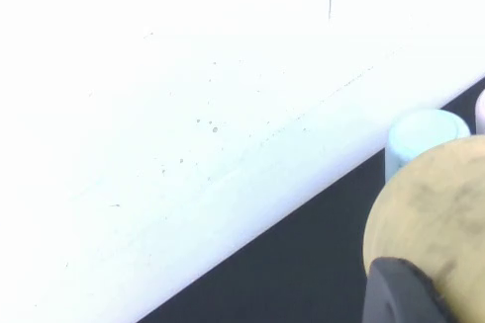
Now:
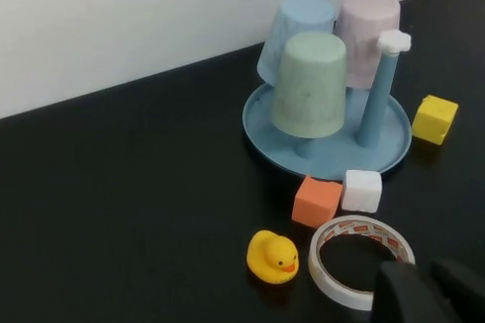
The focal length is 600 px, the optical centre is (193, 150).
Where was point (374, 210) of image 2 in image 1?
out of view
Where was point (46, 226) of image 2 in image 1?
out of view
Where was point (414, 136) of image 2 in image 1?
out of view
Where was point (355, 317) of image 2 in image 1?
out of view
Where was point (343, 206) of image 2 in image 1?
out of view
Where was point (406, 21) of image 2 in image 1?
out of view
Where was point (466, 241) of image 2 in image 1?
out of view
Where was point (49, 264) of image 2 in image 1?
out of view
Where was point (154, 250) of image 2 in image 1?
out of view
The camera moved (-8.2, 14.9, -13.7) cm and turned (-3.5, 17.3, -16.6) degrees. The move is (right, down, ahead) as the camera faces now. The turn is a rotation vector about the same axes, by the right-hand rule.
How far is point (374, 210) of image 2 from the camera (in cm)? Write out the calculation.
Match in image 1: out of view, so can't triangulate
Estimated depth ≈ 58.6 cm
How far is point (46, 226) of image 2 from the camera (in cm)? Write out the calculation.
Match in image 1: out of view, so can't triangulate
Estimated depth ≈ 56.7 cm
